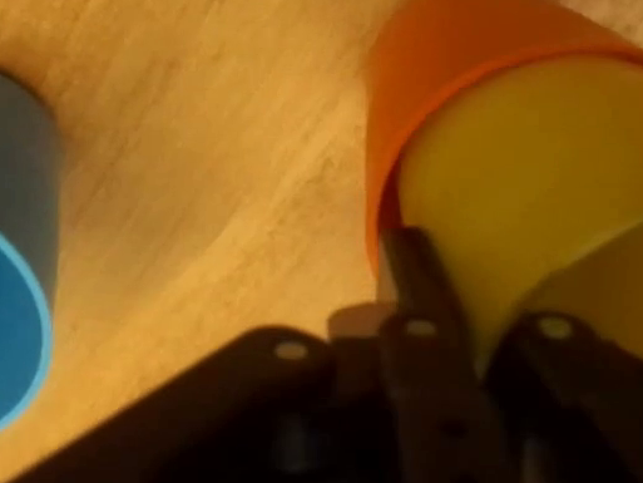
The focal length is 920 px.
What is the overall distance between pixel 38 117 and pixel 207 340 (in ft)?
0.34

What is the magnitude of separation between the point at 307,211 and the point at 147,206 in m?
0.05

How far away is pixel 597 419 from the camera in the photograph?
104 mm

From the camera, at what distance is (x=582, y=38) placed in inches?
7.46

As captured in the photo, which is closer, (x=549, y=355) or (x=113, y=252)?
(x=549, y=355)

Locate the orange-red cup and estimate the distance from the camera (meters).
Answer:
(458, 35), 0.207 meters

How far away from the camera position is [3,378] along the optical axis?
8.71 inches

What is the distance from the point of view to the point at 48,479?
9.6cm

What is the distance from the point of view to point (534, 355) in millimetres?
126

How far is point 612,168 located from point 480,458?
0.214 feet

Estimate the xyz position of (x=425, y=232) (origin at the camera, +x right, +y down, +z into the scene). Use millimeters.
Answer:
(18, -2, 166)

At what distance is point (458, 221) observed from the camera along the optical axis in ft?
0.53

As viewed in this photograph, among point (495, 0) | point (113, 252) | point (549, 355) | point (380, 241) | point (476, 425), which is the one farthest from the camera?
point (113, 252)

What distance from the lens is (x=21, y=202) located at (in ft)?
0.68

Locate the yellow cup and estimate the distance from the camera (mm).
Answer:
[570, 152], 151 mm

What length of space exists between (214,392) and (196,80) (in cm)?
16.2

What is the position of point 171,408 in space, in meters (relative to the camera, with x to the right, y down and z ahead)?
(-0.018, 0.019, 0.108)

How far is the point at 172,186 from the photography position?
0.28 m

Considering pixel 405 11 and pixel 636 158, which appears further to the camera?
pixel 405 11
